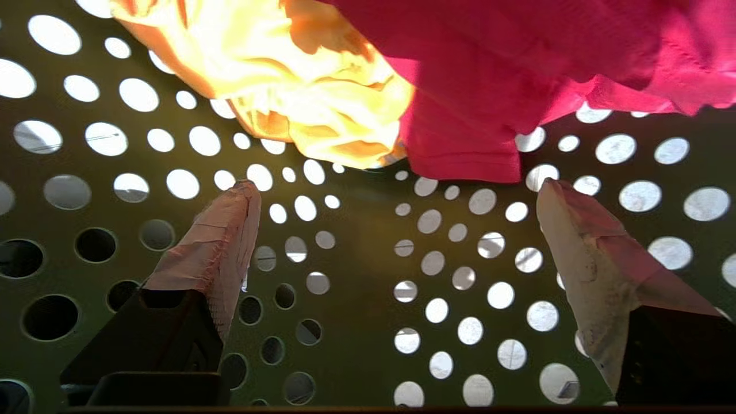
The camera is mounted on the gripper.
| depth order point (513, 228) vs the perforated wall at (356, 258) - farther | The perforated wall at (356, 258) |
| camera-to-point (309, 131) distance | 22.3 centimetres |
